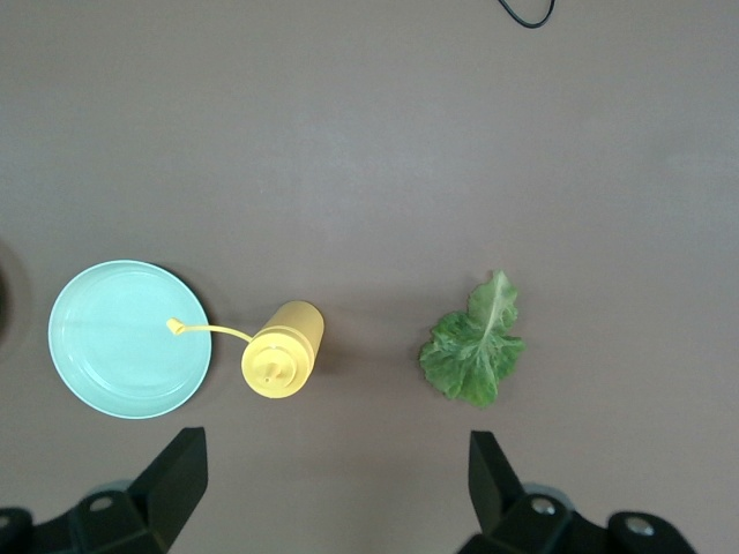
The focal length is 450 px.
**When laying out callouts, which side of the lettuce leaf at (468, 354), left or right, is farther from the gripper?**
right

**To move the view from the yellow bottle at (278, 358) over to the lettuce leaf at (468, 354), should the frame pan right or left?**
right

